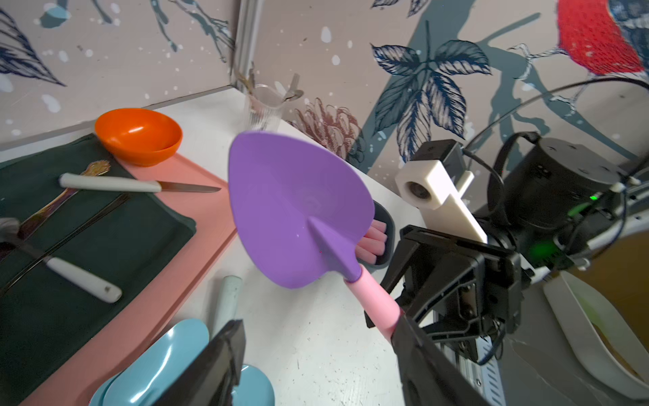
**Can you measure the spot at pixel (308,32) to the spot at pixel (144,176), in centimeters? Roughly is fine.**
My estimate is 53 centimeters.

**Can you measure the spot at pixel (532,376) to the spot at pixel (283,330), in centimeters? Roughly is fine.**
My estimate is 49 centimeters.

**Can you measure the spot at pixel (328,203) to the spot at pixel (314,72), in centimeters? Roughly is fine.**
My estimate is 64 centimeters.

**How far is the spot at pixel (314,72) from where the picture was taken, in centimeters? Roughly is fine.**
The camera is 67 centimeters from the spot at pixel (314,72).

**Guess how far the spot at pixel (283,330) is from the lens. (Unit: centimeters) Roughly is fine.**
Maybe 31 centimeters.

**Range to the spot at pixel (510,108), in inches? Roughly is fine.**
Around 21 inches.

